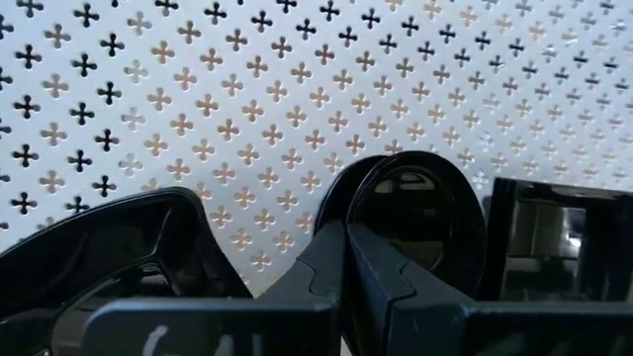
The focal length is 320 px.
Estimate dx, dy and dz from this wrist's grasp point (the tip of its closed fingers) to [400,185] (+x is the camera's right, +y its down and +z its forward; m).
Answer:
(0.021, -0.017, 0.013)

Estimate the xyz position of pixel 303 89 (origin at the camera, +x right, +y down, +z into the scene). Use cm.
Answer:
(-0.6, -3.4, 11.8)

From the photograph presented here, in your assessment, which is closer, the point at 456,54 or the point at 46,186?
the point at 46,186

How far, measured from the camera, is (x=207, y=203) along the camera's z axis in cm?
11.7

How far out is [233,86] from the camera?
114 mm

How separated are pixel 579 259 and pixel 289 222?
122mm

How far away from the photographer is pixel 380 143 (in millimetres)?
126

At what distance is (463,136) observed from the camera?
13.2cm

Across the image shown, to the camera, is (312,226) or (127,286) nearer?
(127,286)

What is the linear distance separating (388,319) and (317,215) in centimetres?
6.5

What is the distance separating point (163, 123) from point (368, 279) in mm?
87

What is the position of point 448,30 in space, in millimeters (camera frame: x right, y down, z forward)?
(51, -59, 126)

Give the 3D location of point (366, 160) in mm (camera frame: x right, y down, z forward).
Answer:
(18, -8, 123)

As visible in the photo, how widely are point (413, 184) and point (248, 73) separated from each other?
7.4 cm

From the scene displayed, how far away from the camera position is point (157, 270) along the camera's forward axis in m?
0.102

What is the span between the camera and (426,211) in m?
0.125

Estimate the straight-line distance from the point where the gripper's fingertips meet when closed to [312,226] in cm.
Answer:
2.0

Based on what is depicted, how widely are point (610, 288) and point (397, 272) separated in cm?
12.2

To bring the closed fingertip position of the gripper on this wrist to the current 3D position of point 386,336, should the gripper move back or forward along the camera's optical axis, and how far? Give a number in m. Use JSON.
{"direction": "back", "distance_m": 0.046}

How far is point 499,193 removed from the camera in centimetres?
12.5

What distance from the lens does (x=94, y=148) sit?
0.108 metres

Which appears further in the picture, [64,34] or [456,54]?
[456,54]

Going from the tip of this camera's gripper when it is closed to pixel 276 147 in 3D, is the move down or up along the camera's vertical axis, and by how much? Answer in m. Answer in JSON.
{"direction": "up", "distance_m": 0.031}

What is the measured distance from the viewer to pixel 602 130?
14.2cm

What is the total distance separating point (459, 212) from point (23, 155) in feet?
0.511
